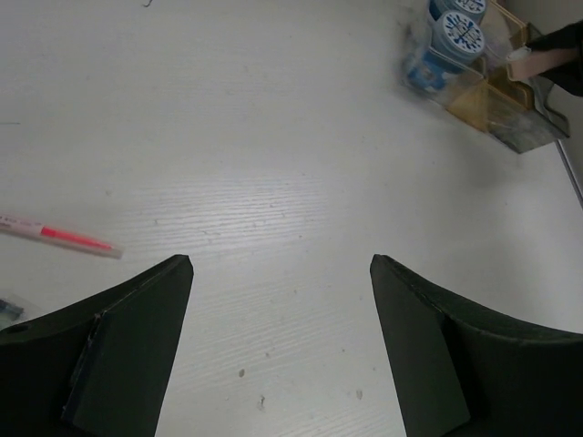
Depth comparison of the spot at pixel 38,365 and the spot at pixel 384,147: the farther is the spot at pixel 384,147.
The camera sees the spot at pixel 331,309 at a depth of 32.1 centimetres.
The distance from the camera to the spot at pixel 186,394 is 25.5 centimetres.
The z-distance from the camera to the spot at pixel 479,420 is 6.9 centimetres.
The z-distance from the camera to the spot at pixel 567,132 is 45.7 centimetres.
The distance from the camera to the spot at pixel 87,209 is 26.2 centimetres.
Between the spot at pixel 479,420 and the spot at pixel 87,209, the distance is 27.4 centimetres.
